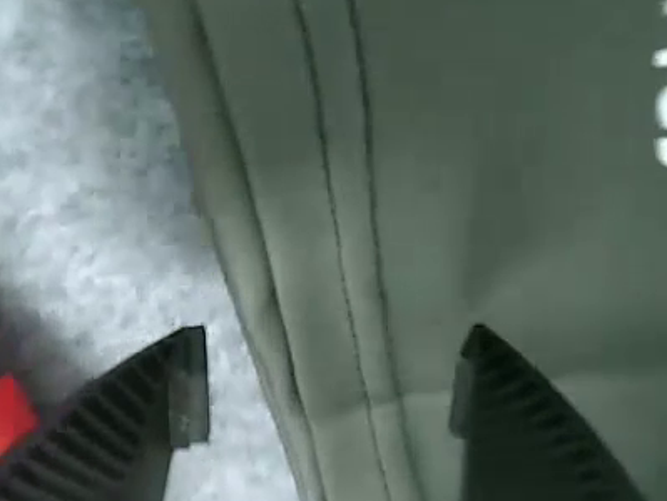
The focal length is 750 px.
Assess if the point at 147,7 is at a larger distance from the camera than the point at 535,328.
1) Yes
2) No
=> 2
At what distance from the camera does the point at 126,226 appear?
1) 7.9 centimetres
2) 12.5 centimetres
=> 2
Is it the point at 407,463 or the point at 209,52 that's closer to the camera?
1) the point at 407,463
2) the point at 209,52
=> 2
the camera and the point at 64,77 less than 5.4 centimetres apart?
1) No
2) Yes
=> 1
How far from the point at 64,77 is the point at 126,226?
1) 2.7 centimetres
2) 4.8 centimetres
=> 1
